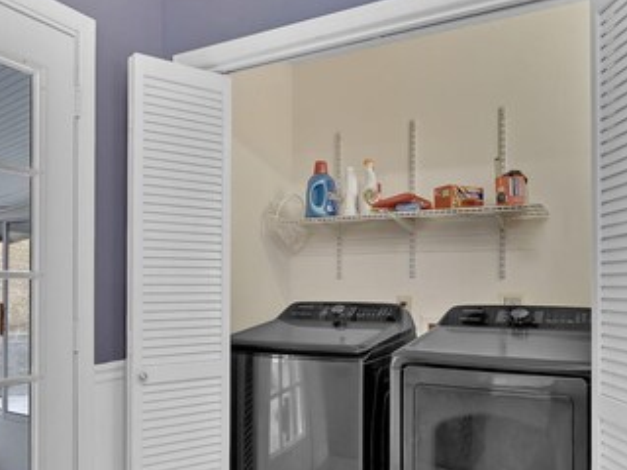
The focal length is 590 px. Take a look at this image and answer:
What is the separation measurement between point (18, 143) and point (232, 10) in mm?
925

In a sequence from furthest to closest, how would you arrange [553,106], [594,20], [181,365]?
[553,106]
[181,365]
[594,20]

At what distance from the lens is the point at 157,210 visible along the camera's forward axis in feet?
6.72

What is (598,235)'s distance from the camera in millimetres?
1565

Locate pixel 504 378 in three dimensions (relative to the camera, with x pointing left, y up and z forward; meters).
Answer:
(-0.59, -0.45, 1.79)

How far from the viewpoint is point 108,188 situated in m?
2.07

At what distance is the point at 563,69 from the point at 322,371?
1813 mm

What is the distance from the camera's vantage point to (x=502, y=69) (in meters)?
2.94

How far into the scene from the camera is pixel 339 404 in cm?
213

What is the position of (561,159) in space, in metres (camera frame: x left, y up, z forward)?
(-1.14, 0.34, 2.76)

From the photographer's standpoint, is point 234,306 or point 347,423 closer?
point 347,423

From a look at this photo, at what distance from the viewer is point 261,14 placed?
2177 mm

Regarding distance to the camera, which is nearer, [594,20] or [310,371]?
[594,20]

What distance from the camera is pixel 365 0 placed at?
6.47 ft

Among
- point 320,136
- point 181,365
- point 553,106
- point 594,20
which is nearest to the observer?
point 594,20

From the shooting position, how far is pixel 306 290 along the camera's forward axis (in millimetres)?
3309

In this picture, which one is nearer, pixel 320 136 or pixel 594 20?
pixel 594 20

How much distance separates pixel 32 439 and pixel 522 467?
4.99 feet

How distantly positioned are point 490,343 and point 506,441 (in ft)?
1.19

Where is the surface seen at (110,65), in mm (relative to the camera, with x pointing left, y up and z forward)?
(725, 597, 2126)

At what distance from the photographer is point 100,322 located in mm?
2012

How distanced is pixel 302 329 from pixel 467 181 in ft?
3.75

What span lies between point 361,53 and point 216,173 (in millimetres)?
1452
